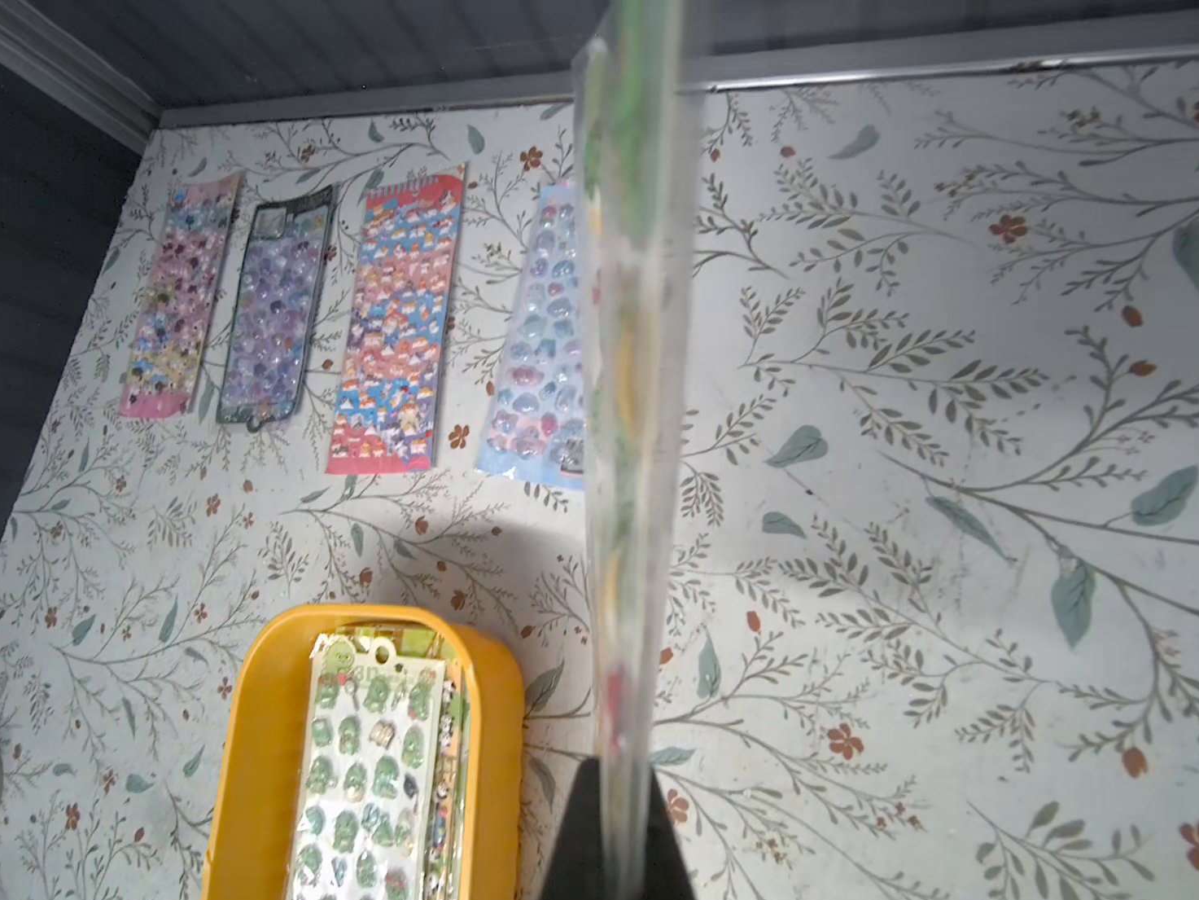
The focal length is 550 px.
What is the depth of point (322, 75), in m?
0.497
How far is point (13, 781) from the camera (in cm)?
46.3
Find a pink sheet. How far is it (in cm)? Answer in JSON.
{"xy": [178, 296], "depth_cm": 51.2}
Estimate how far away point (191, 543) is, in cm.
44.2
